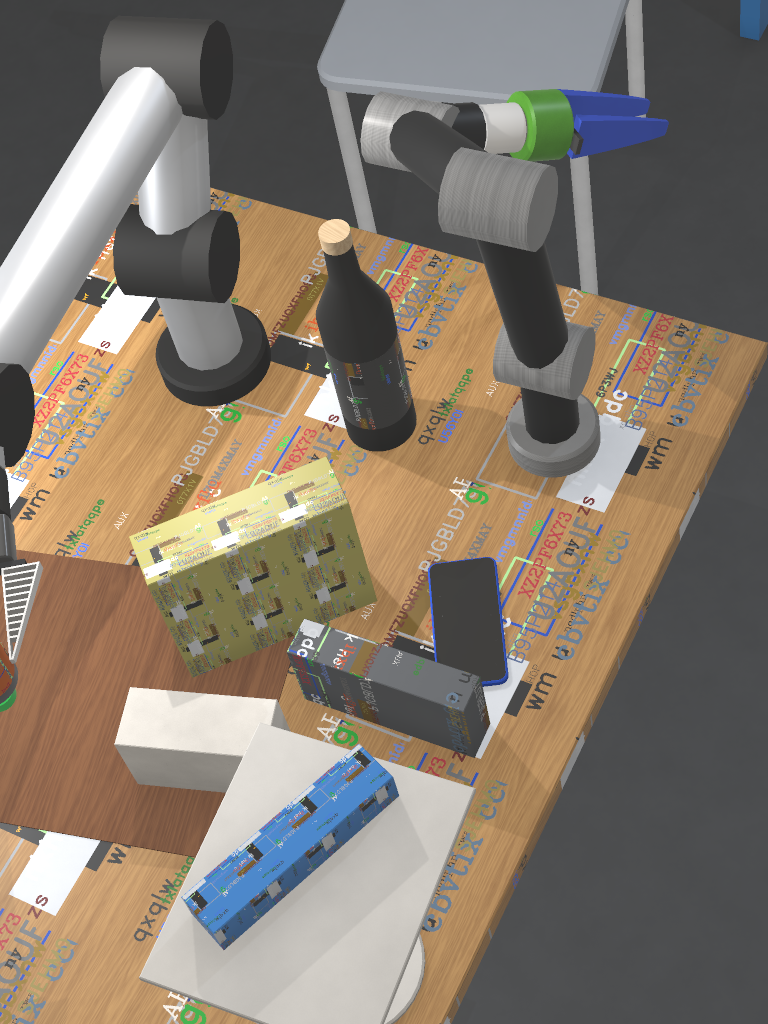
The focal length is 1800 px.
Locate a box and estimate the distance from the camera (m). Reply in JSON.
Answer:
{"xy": [291, 846], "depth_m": 1.413}

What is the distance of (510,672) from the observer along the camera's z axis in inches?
68.17

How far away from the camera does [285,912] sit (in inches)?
56.00

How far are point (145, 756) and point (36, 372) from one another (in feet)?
1.837

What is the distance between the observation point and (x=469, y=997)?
7.853 ft

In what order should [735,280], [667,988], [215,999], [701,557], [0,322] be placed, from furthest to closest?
[735,280]
[701,557]
[667,988]
[0,322]
[215,999]

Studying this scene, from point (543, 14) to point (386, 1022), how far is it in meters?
1.718

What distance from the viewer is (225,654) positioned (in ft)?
5.797

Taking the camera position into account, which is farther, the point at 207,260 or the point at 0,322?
the point at 207,260

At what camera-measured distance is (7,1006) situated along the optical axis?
5.309ft

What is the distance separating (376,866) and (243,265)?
0.872m

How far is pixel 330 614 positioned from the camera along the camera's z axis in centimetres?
178.2

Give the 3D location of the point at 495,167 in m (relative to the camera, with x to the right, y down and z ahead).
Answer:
(0.092, -0.283, 1.477)

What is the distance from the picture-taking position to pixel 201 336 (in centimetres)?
190.5

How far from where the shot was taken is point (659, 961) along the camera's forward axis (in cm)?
238.3

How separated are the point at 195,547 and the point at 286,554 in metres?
0.087

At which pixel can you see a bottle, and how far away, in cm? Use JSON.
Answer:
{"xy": [363, 348], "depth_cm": 175.8}

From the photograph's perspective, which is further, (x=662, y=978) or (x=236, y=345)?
(x=662, y=978)

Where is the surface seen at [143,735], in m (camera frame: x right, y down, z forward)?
(-0.221, 0.205, 1.652)
